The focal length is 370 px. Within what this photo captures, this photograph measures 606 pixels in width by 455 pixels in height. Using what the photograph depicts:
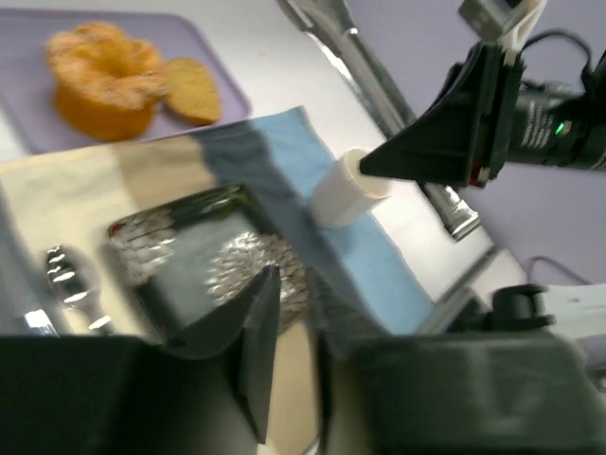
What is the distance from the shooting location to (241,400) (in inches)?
2.65

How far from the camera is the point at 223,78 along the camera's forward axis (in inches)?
23.36

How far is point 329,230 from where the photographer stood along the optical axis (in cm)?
55.4

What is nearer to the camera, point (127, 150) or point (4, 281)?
point (4, 281)

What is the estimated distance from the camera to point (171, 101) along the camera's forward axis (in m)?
0.49

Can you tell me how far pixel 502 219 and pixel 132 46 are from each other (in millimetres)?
732

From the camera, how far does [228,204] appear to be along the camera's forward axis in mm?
472

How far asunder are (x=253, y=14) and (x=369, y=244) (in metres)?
0.52

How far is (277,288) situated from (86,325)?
28.9 cm

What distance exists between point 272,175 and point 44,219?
11.34 inches

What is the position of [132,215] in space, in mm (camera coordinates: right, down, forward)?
(-184, -18, 391)

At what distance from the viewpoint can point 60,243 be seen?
363 mm

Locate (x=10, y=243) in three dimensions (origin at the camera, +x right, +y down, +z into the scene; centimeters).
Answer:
(-27.5, 1.0, 34.2)

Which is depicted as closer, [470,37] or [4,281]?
[4,281]

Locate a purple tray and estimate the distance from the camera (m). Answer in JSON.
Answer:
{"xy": [181, 39], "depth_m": 0.587}

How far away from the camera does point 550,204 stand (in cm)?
70.5

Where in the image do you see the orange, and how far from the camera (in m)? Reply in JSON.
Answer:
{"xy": [102, 80], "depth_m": 0.388}

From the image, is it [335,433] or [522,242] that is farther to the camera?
[522,242]

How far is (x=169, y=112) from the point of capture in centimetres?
50.5
